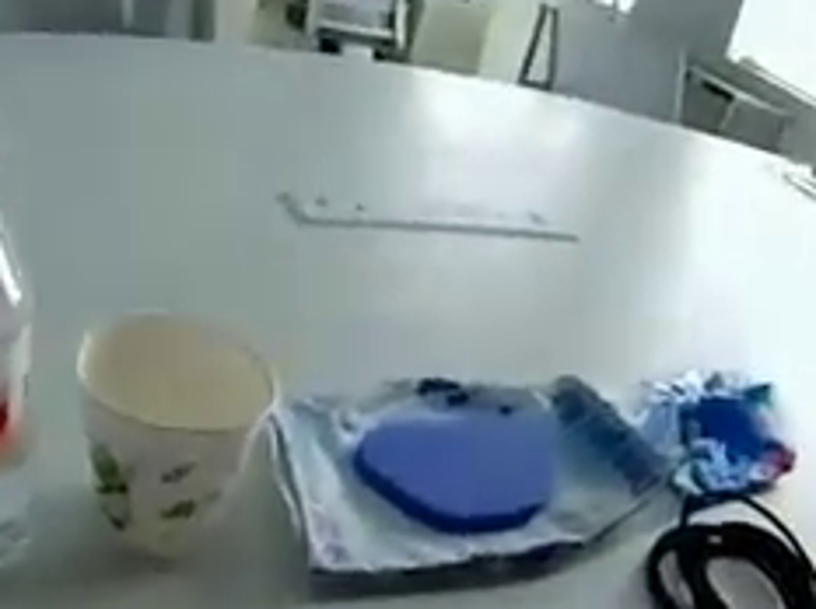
The span of the paper cup seen at (180, 393) from edge to edge is 2.5 inches.
